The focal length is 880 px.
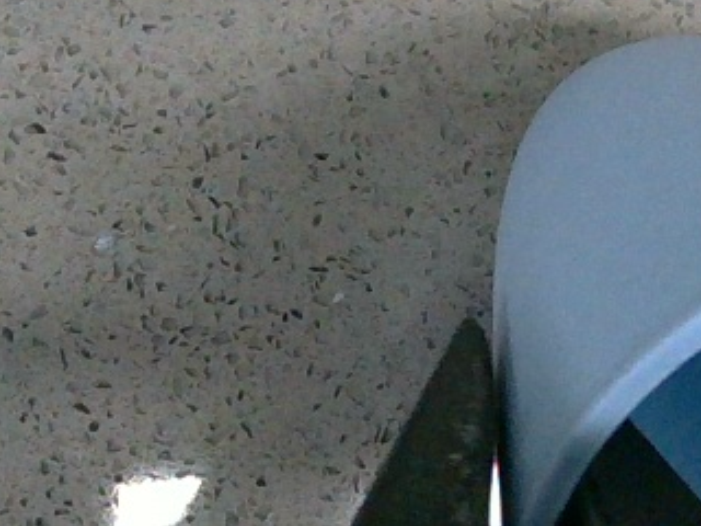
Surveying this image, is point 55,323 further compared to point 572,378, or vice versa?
point 55,323

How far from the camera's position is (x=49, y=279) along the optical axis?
6.60 inches

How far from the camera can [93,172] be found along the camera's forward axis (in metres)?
0.168

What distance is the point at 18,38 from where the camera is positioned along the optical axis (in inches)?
6.60

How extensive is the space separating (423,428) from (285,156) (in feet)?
0.325

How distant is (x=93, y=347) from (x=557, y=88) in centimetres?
10.1

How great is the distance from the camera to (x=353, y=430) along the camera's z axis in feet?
0.563

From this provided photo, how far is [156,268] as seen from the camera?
0.169m

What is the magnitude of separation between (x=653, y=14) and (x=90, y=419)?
0.137 m

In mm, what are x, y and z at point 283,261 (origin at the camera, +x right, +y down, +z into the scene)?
(-13, 0, 170)

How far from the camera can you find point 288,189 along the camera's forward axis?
171 millimetres

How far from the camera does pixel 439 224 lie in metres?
0.172

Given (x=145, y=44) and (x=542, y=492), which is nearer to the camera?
(x=542, y=492)

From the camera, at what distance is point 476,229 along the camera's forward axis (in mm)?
173

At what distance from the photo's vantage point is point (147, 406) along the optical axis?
6.65 inches

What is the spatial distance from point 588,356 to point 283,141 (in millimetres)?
108

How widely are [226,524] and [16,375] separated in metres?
0.048

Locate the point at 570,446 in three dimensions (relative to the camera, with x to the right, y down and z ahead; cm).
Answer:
(1.8, 1.5, 7.0)

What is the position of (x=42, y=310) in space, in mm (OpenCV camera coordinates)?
(-57, 8, 168)

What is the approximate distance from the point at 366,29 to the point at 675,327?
120 mm

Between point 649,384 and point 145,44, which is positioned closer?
point 649,384
